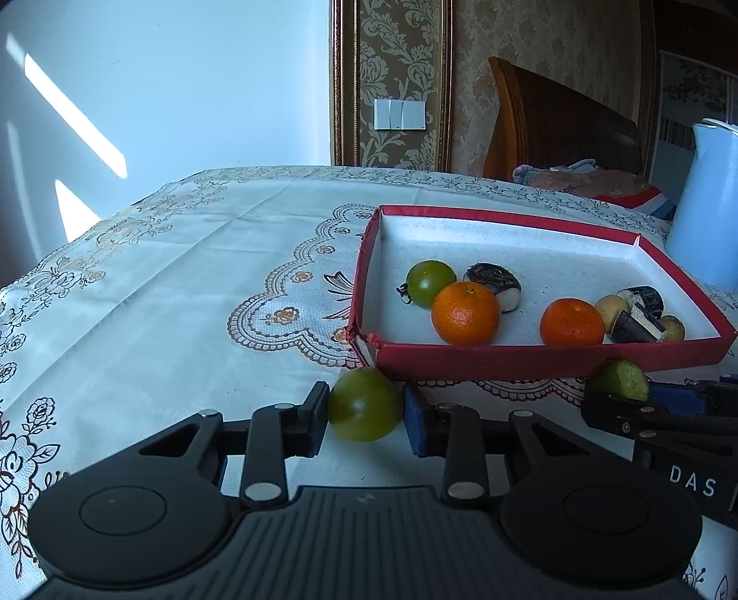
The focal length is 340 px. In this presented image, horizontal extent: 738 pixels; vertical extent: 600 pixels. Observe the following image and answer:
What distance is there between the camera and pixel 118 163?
635 millimetres

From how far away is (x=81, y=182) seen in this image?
0.598 metres

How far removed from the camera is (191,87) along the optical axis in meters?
0.634

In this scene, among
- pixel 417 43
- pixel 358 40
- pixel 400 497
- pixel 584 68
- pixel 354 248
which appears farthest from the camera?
pixel 584 68

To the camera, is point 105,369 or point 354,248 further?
point 354,248

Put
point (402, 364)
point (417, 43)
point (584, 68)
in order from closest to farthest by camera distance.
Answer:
point (402, 364) < point (417, 43) < point (584, 68)

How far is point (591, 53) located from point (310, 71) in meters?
1.681

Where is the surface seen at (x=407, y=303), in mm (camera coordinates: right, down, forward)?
(30, -2, 245)

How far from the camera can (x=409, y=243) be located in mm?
326

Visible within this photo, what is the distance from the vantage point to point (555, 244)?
1.059ft

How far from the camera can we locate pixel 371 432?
0.442ft

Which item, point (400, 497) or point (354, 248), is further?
point (354, 248)

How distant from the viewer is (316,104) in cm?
77.3

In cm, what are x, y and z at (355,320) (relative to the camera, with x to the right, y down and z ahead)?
(-0.5, 0.7, 17.9)

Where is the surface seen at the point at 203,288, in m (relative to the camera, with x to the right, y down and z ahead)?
(-0.134, -0.015, 0.263)

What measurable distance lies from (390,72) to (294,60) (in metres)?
0.268

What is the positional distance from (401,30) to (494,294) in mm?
928

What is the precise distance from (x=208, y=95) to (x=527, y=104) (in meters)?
1.080

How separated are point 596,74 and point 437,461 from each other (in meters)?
2.236

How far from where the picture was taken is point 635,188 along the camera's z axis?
4.060ft

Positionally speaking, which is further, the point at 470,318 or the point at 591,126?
the point at 591,126

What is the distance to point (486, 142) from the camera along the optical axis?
45.08 inches

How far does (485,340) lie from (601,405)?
0.258ft
